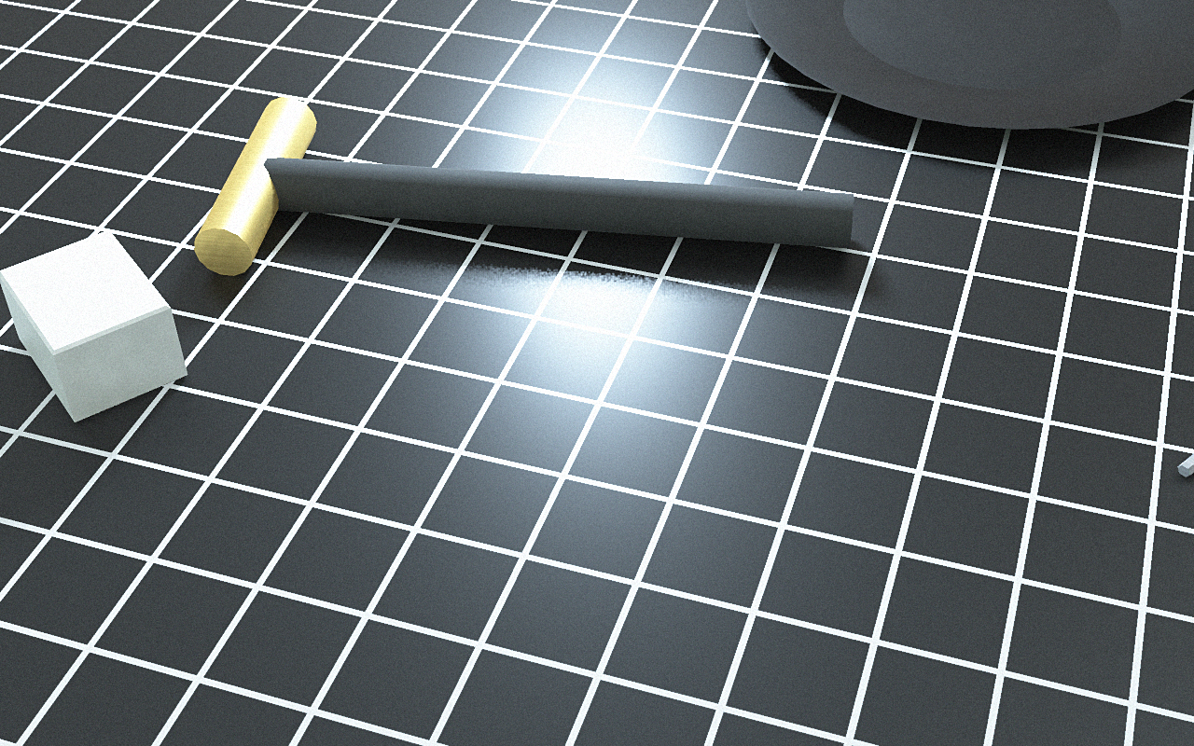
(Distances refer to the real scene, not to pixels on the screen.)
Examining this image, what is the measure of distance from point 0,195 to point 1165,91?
58.1 cm

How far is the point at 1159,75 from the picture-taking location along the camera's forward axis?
0.817m

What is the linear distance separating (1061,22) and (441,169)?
0.367 metres

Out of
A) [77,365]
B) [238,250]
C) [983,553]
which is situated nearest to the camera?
[983,553]

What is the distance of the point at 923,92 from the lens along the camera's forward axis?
0.812 meters

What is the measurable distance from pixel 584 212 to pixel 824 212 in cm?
10.9

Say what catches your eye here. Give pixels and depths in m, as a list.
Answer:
- block (93, 324): 0.641 m

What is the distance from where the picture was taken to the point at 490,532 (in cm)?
60.5

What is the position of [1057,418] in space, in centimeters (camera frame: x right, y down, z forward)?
(18.7, 1.8, 64.7)

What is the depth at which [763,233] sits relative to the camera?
28.49 inches

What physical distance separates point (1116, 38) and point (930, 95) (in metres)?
0.130

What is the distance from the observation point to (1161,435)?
638 millimetres

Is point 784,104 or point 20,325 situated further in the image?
point 784,104

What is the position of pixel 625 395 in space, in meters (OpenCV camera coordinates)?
(0.012, 0.009, 0.662)

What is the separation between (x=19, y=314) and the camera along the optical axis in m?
0.664

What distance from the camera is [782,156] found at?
791 millimetres

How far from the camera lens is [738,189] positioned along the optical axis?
727mm

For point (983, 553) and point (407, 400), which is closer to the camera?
point (983, 553)
